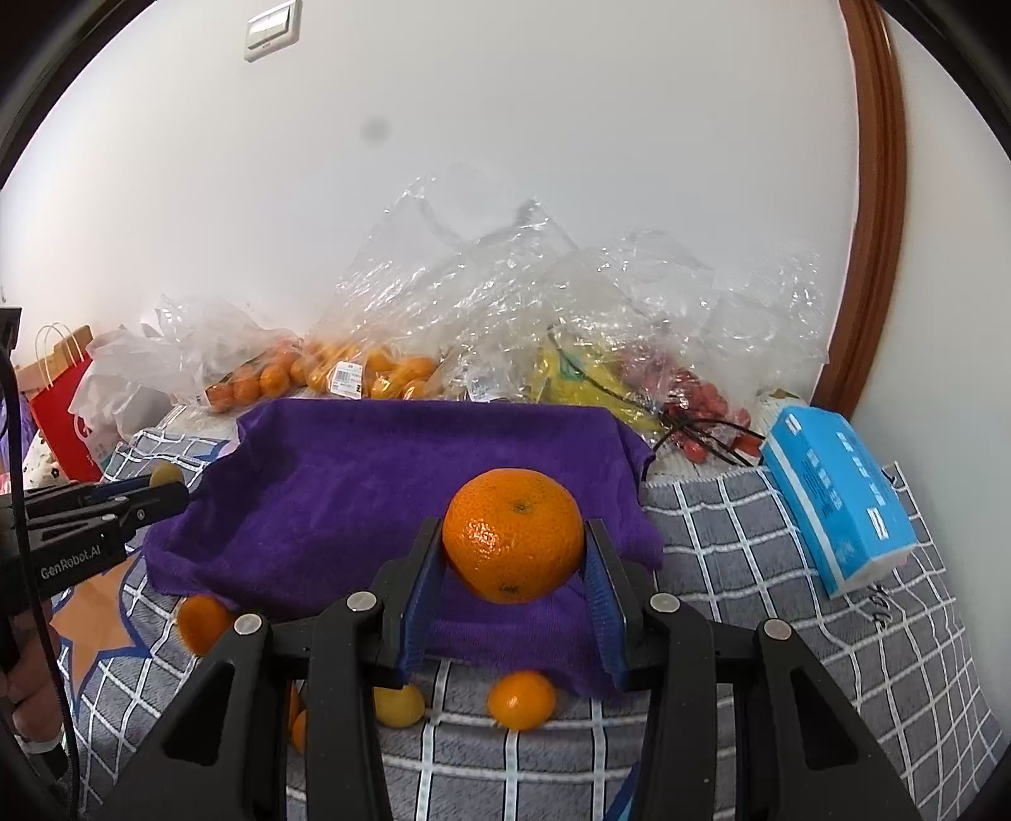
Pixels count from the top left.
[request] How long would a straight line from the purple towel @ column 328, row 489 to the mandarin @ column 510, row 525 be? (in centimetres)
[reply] Around 24.9 cm.
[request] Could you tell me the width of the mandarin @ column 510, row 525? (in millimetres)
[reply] I'd put it at 39 mm.
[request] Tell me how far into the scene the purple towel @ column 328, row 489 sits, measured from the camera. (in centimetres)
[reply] About 29.6 cm from the camera.
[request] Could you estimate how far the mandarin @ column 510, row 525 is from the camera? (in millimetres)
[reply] About 101 mm from the camera.
